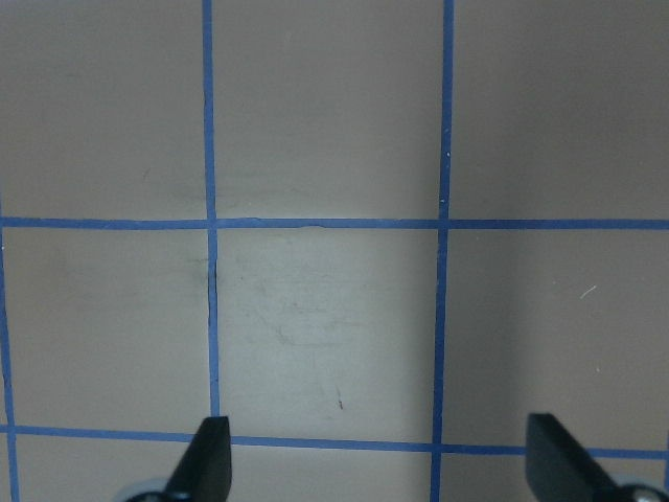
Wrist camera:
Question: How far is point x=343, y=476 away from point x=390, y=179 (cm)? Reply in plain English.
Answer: The distance separating point x=343, y=476 and point x=390, y=179 is roughly 32.4 cm.

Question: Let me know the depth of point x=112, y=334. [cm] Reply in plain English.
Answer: The camera is separated from point x=112, y=334 by 53.0 cm.

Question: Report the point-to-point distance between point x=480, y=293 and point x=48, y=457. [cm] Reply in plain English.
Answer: The actual distance between point x=480, y=293 and point x=48, y=457 is close to 51.8 cm.

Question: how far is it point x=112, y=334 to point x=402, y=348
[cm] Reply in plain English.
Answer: The segment joining point x=112, y=334 and point x=402, y=348 has a length of 31.7 cm.

